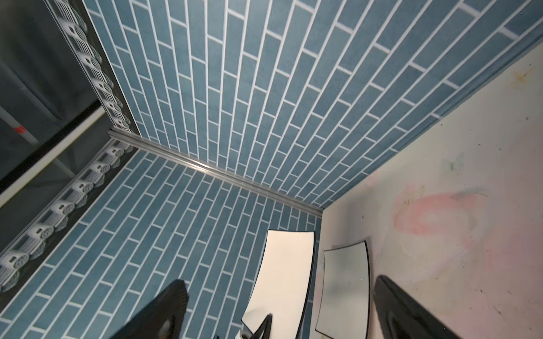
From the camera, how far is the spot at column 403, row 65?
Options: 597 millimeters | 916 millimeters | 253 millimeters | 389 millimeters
389 millimeters
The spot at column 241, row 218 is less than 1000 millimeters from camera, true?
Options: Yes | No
Yes
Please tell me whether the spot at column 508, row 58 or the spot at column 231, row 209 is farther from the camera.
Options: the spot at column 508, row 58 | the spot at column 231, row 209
the spot at column 231, row 209
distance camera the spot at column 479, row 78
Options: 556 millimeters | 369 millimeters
369 millimeters
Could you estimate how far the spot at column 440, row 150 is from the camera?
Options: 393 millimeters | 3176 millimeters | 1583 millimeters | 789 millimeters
393 millimeters
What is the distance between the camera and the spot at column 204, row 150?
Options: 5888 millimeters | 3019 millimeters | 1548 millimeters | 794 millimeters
794 millimeters
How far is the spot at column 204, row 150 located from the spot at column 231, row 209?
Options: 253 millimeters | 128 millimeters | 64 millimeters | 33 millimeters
253 millimeters
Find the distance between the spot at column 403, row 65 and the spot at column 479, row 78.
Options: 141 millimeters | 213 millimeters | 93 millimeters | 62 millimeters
141 millimeters
